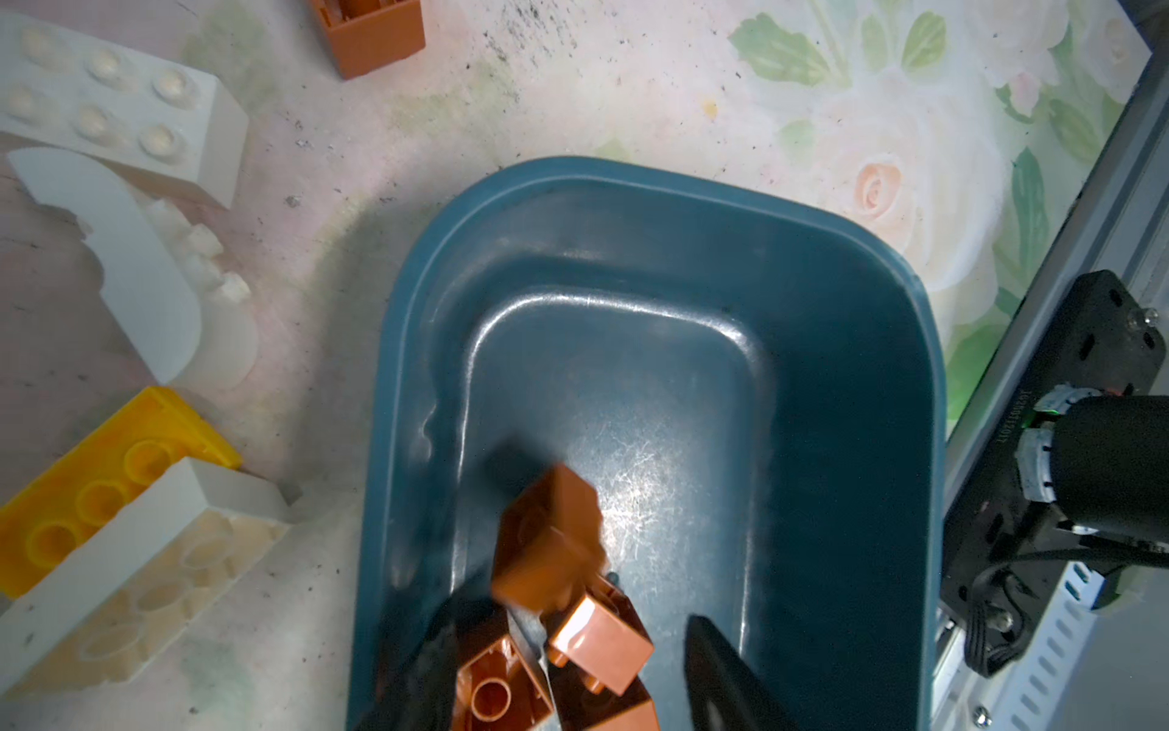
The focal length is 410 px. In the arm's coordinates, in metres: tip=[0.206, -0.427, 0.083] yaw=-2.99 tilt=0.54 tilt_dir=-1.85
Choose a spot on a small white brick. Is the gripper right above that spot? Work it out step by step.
Small white brick: pixel (99, 100)
Going straight down, the gripper lands at: (523, 537)
Gap right in the picture ≈ -0.123 m
Gap up in the picture ≈ 0.131 m
Picture right, in the arm's axes = (cos(yaw), sin(yaw)) = (cos(-2.99), sin(-2.99)) = (-0.989, -0.151)
Picture up, in the arm's axes = (-sin(yaw), cos(yaw)) = (0.151, -0.989)
Move = gap right × picture right + gap up × picture up = -0.123 × (-0.989, -0.151) + 0.131 × (0.151, -0.989) = (0.141, -0.111) m
Goal = tip + move = (0.206, -0.427) + (0.141, -0.111) = (0.347, -0.538) m
Length of the move = √(0.141² + (-0.111)²) = 0.179 m
Lined up (within 0.02 m)? 0.179 ≥ 0.02, so no
